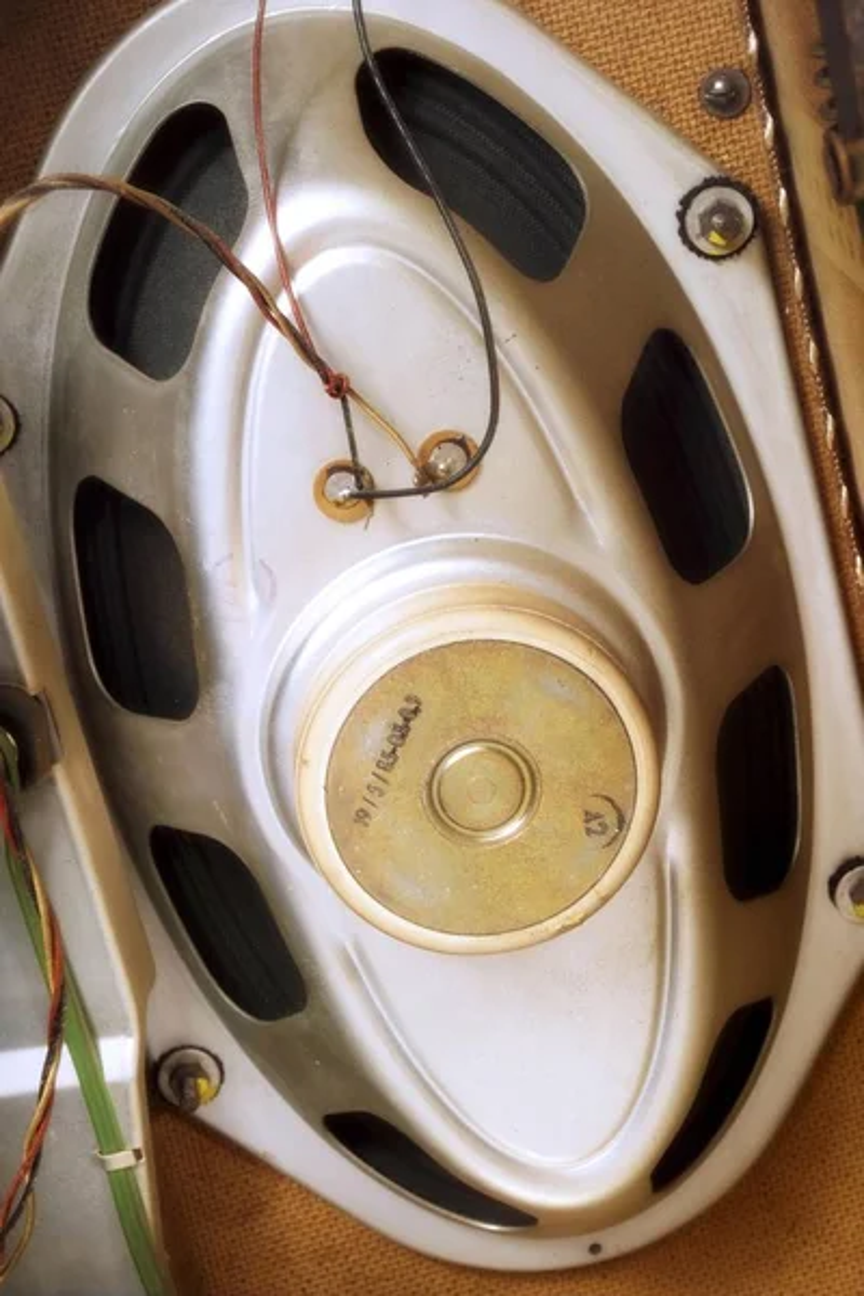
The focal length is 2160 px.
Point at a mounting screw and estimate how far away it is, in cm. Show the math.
Location: (718, 219)
Endpoints: (698, 255), (735, 182)
Size in pixels = √((735 - 698)² + (255 - 182)²) = 82 px
Physical size ≈ 1.5 cm
Depth = focal length × physical size / size in pixels = 2160 × 1.5 / 82 = 39.5 cm
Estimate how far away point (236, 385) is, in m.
0.381
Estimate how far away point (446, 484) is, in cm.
38.1
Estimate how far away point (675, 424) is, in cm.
39.5
